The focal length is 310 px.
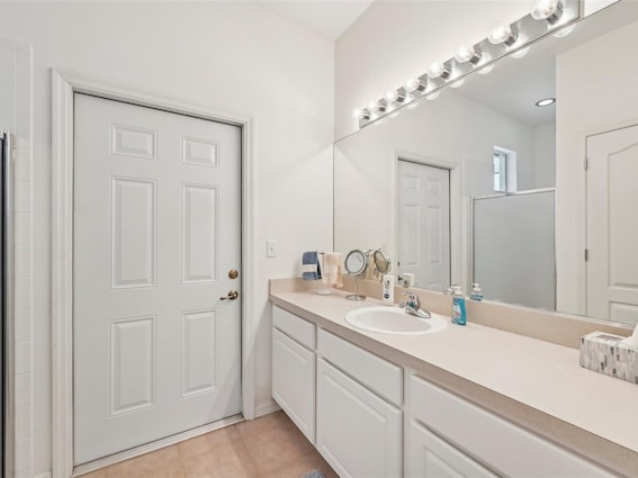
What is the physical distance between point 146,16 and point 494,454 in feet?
7.90

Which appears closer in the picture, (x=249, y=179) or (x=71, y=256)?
(x=71, y=256)

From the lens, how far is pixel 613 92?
3.27ft

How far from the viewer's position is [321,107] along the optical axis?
2279 millimetres

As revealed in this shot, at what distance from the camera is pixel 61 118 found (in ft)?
4.82

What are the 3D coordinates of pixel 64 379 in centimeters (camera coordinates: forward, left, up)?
(149, 122, -68)

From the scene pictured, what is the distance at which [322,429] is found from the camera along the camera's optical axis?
147 centimetres

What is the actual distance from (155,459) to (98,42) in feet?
7.15

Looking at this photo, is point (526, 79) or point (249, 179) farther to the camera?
point (249, 179)

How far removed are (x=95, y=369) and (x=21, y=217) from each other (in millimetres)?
820

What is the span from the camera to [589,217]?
107 centimetres

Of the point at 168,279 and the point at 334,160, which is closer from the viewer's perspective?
the point at 168,279

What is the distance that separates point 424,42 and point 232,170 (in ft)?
4.37

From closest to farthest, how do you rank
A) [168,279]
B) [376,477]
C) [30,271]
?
[376,477]
[30,271]
[168,279]

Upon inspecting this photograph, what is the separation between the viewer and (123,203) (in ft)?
5.48

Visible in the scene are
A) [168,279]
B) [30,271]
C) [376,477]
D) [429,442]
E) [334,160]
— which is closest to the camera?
[429,442]

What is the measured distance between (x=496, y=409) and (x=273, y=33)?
2357 mm

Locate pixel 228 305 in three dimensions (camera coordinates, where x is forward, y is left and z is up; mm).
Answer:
(1972, 574, -425)

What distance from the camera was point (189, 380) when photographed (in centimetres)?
185

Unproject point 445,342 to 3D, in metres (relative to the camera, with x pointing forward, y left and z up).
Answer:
(1.12, -0.46, -0.38)

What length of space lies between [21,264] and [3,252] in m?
0.10

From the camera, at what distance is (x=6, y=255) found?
4.39 ft

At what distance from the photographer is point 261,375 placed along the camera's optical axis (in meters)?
2.03
